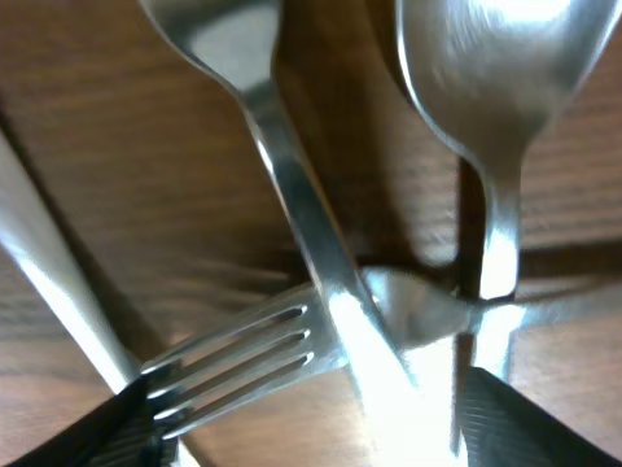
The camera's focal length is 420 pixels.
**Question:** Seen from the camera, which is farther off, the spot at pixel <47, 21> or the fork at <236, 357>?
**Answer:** fork at <236, 357>

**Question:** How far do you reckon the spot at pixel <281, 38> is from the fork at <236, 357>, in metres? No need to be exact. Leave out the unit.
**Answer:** 0.07

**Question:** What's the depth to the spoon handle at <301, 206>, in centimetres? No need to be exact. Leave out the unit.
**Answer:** 9

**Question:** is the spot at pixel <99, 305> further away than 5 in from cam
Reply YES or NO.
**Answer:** NO

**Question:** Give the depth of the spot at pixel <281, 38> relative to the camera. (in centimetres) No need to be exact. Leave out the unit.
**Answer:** 8

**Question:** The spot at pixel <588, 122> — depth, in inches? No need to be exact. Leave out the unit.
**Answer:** 4

